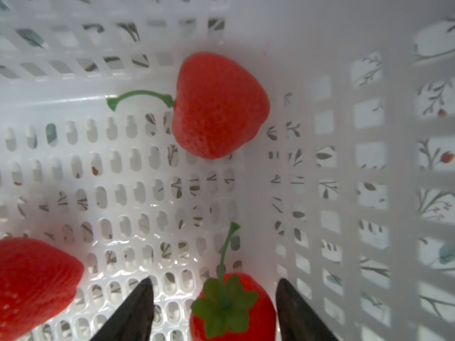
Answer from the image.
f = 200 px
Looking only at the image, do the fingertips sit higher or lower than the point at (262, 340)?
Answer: The fingertips are higher in the image.
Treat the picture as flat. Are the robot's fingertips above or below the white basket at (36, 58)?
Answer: The robot's fingertips appear below the white basket at (36, 58) in the picture.
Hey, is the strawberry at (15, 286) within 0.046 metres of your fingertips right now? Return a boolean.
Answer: false
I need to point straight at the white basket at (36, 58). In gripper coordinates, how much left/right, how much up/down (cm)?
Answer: Move the gripper 7.2 centimetres left and 9.1 centimetres up.
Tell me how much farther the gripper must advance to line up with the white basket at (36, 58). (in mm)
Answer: About 26 millimetres, forward only.
